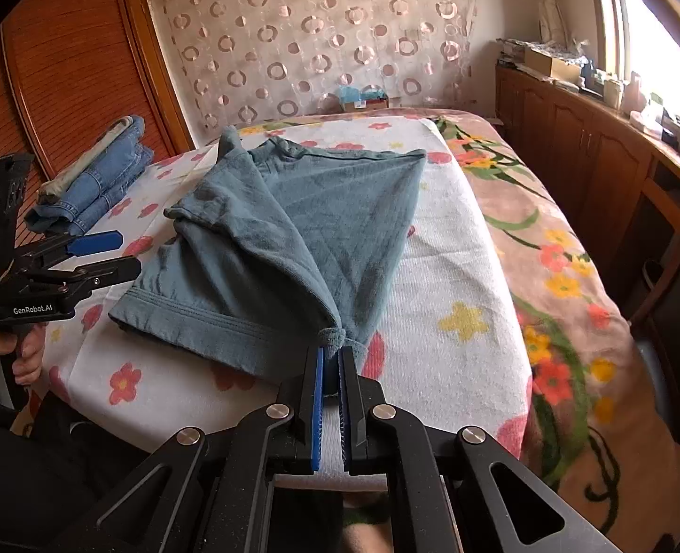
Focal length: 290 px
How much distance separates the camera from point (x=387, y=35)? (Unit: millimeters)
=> 1577
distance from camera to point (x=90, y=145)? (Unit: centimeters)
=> 73.7
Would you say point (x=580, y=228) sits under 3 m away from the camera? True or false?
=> true
